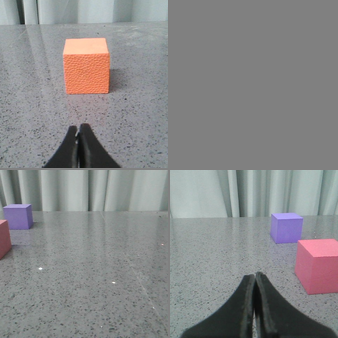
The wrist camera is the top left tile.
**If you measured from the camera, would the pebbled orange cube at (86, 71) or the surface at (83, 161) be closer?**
the surface at (83, 161)

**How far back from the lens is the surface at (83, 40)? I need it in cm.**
29.5 cm

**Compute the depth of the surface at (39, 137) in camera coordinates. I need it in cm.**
21.1 cm

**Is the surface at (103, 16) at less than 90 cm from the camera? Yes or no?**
yes

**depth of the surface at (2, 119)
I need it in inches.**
9.3 in

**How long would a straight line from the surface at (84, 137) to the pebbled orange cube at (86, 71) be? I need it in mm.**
172 mm

